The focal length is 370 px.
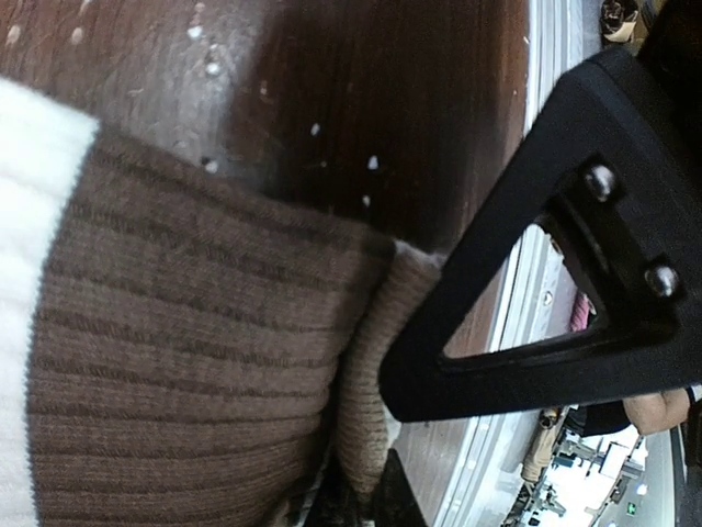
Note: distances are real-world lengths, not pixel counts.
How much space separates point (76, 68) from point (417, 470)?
16.8cm

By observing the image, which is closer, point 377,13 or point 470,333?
point 377,13

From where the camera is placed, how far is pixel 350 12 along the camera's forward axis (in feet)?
0.199

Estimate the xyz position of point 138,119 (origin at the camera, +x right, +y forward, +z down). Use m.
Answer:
(-0.029, 0.040, -0.020)

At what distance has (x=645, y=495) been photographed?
215.1 centimetres

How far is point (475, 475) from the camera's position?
0.771 ft

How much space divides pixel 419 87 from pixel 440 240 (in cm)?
4.4

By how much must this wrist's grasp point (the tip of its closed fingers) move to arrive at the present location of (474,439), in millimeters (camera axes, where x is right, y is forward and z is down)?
(67, 107, 46)

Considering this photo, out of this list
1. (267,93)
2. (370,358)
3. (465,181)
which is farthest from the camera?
(465,181)

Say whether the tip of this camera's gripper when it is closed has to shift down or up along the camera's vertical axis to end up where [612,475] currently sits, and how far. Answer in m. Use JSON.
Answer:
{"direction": "down", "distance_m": 1.696}

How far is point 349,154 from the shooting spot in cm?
7.1

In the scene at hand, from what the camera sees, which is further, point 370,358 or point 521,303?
point 521,303

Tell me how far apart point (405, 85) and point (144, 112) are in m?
0.060

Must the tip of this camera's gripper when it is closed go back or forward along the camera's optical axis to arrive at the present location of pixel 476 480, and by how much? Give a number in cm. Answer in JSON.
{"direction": "forward", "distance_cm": 14.9}

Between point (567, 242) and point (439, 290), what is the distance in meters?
0.043

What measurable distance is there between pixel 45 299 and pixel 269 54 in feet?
0.161

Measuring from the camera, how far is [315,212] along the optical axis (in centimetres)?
6.7

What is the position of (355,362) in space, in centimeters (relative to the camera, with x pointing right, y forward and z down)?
(-0.1, 8.1, 2.0)

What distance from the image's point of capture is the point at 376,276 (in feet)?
0.273

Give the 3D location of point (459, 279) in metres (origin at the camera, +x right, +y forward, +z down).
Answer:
(0.020, 0.072, 0.001)

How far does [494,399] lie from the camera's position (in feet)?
0.226

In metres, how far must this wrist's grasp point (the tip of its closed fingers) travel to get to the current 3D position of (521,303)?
0.142

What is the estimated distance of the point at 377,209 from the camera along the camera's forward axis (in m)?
0.082

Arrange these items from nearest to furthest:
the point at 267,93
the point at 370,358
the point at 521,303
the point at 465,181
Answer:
the point at 267,93 → the point at 370,358 → the point at 465,181 → the point at 521,303

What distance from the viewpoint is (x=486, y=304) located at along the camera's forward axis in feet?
0.500

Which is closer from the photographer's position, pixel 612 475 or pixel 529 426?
pixel 529 426
